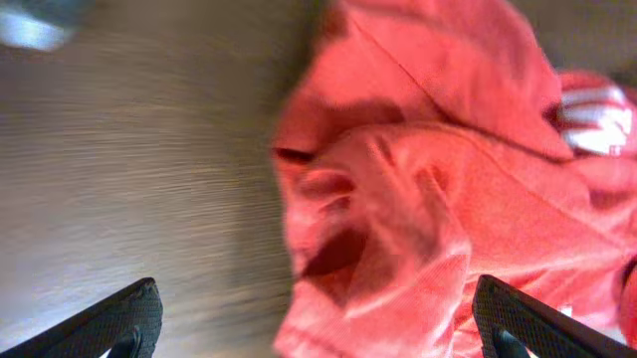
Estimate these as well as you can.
<question>Is it more than 80 mm from the camera to the point at (74, 34)? (yes/no)</question>
<answer>Yes</answer>
<question>I want to know how far the point at (610, 151) is from the camera. Report lengths in millimeters.</question>
<answer>163</answer>
<question>Tell me how far into the scene the point at (285, 87) sits, measured from the camera. Report lengths in millimeters.</question>
<answer>152</answer>
